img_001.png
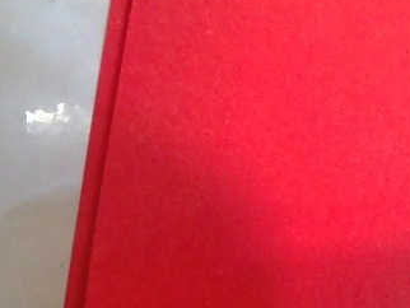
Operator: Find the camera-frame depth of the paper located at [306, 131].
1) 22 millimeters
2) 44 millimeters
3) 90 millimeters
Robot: 3
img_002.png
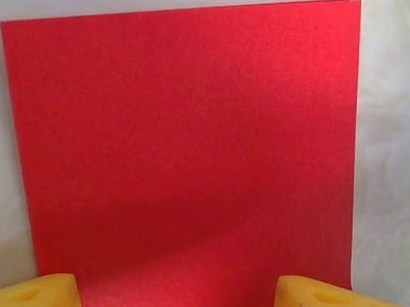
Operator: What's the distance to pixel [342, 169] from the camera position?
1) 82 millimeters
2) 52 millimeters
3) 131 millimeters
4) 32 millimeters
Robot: 3
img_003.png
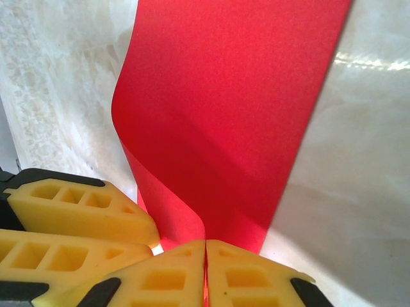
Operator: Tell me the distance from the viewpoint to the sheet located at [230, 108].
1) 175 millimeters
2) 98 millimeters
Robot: 2
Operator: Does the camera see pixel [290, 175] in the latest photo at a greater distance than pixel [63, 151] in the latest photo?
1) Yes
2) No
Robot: 2
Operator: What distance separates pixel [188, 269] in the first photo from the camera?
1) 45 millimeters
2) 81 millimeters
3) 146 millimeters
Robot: 2
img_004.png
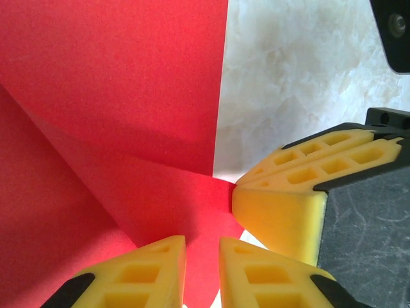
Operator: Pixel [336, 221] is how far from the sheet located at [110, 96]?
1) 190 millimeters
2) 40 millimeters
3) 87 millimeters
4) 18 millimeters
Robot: 3
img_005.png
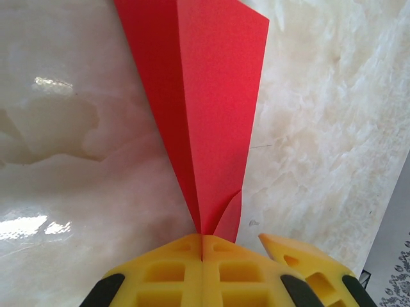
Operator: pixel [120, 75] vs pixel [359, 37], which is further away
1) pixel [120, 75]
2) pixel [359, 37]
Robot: 2
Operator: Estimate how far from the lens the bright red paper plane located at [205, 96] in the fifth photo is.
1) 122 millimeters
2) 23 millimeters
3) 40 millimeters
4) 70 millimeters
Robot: 1
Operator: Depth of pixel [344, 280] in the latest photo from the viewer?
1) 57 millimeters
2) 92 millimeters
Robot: 2
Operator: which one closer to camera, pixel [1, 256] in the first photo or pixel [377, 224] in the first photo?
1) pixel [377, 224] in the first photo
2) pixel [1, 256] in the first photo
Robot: 2
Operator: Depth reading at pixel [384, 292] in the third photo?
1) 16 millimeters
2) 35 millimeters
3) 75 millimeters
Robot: 3
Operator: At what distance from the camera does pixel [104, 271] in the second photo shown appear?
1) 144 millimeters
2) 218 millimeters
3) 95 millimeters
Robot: 3
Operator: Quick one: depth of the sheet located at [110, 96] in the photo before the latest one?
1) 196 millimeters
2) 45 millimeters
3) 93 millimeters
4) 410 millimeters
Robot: 3
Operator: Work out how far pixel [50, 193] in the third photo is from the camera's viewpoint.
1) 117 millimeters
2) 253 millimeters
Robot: 1
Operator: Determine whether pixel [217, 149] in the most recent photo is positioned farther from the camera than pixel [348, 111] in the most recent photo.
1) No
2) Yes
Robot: 1
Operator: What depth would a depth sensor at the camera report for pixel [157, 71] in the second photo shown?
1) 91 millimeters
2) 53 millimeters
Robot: 1
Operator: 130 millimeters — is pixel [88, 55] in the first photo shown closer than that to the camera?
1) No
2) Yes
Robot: 2
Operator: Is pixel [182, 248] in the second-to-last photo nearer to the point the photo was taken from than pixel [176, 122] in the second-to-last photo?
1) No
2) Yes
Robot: 2
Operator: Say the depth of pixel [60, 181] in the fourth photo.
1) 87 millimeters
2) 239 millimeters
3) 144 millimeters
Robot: 1
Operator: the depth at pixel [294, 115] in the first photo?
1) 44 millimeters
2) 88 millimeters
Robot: 2
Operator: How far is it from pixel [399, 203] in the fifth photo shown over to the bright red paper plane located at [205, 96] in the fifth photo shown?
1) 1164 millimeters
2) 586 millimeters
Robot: 2
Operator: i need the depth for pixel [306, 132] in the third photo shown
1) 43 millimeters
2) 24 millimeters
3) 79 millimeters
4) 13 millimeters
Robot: 3
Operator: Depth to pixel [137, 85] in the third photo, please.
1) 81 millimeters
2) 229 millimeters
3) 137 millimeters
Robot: 3
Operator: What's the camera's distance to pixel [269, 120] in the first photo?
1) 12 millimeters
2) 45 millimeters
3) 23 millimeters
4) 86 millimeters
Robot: 4
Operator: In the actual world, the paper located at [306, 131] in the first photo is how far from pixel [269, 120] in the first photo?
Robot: 8 millimeters
